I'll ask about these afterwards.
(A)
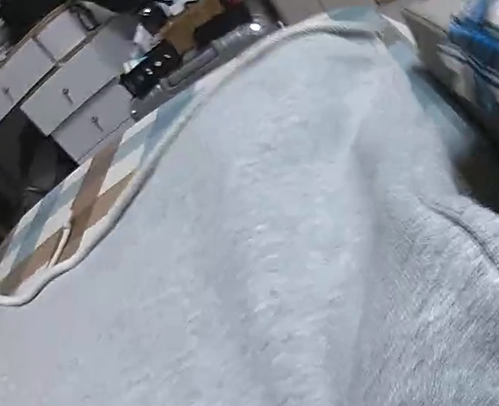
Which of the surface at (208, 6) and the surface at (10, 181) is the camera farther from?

the surface at (10, 181)

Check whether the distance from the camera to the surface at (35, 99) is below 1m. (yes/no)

no

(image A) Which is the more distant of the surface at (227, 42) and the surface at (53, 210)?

the surface at (227, 42)

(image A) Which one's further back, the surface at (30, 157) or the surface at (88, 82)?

the surface at (30, 157)

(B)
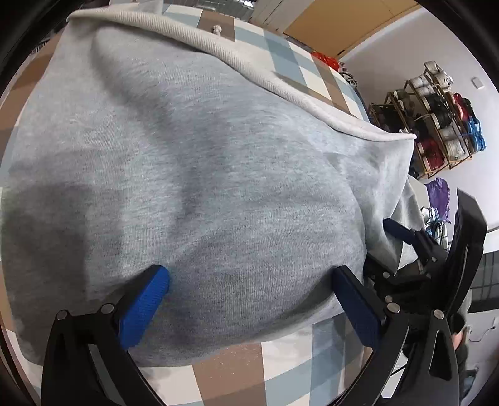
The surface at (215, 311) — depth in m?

about 0.09m

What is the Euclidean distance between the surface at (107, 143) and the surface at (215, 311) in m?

about 0.11m

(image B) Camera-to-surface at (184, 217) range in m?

about 0.09m

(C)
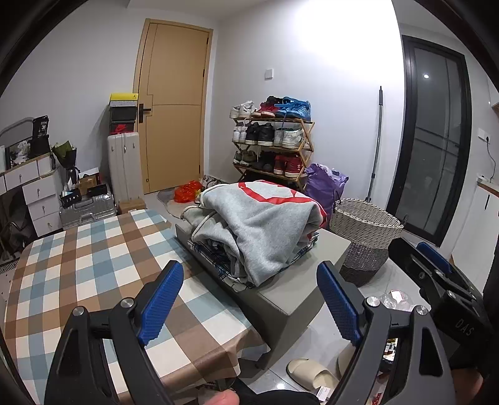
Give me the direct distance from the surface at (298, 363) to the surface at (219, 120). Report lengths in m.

about 2.09m

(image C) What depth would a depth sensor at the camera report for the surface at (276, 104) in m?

about 1.13m

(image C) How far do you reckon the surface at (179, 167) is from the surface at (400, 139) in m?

about 2.03m

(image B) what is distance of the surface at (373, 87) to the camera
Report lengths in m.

about 1.13m

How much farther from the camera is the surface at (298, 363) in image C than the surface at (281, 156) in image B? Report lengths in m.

0.38m

